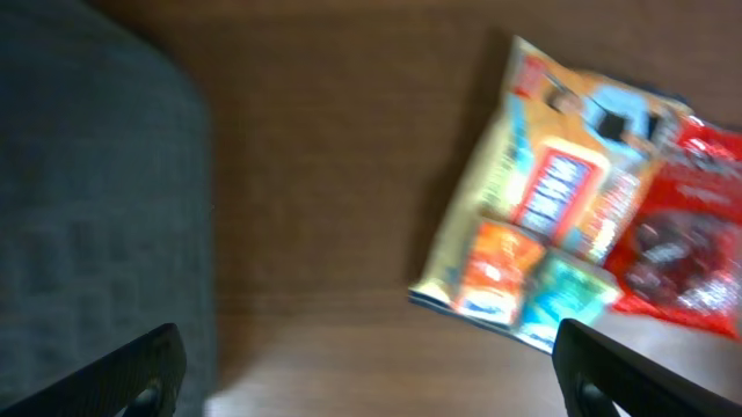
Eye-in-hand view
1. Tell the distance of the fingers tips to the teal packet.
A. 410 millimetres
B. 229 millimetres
B
